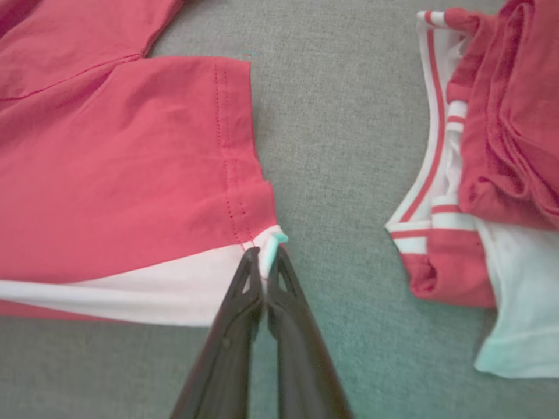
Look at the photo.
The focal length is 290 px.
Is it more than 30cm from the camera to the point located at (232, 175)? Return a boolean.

false

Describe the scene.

A dark gripper pinches the corner of a red cloth with a white band on a gray-green surface. To the right is a bunched pile of red and white fabric, part of it with striped trim.

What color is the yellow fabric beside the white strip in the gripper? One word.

Red

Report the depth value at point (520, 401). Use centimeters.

12.2

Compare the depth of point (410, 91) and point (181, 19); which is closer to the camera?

point (410, 91)

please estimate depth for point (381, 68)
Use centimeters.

18.3

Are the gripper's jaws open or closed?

The jaws are closed on a corner of the fabric.

